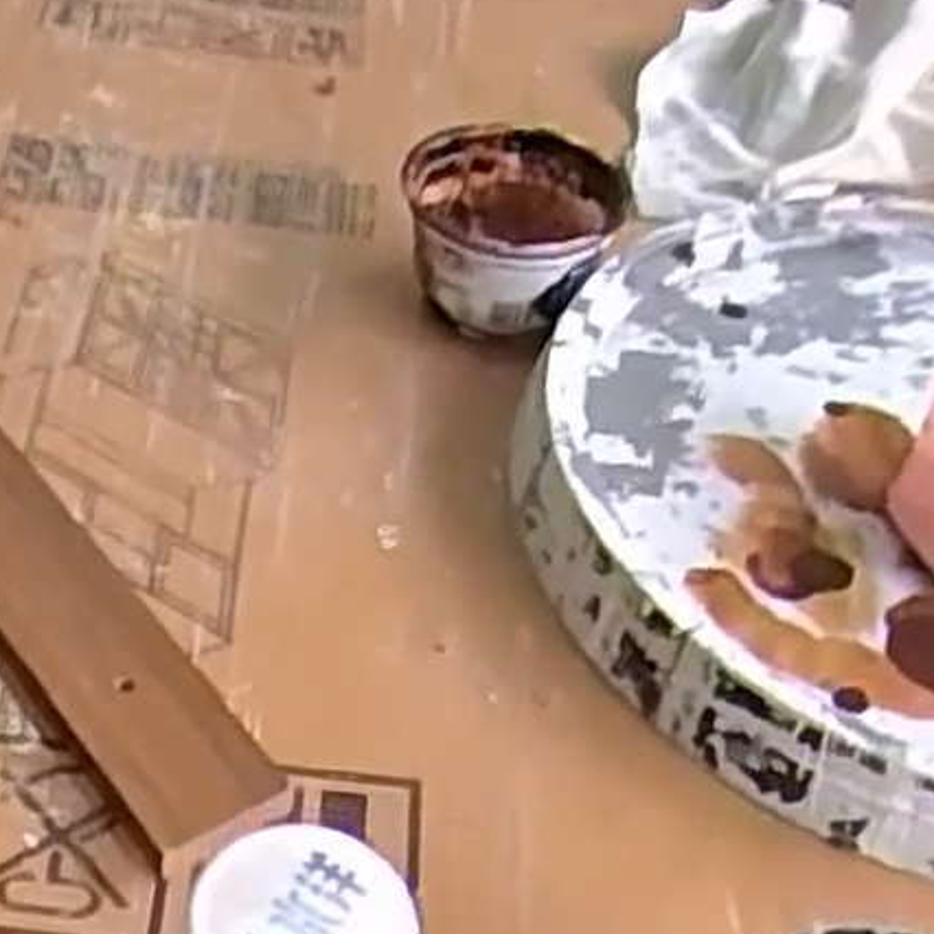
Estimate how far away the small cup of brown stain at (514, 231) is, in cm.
57.7
